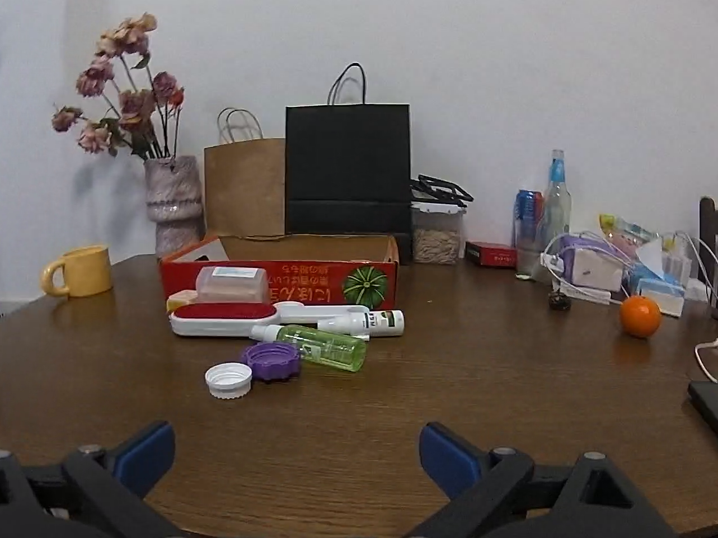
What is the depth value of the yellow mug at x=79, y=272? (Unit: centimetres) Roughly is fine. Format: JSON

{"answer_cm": 66}

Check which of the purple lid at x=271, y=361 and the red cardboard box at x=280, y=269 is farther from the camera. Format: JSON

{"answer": "red cardboard box"}

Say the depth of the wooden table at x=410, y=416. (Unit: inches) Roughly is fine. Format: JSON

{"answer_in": 13}

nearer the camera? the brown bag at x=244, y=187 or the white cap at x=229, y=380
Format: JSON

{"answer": "white cap"}

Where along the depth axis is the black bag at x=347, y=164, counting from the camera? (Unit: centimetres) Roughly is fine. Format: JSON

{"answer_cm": 77}

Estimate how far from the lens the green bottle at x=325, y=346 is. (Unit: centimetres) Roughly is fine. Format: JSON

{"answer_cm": 39}

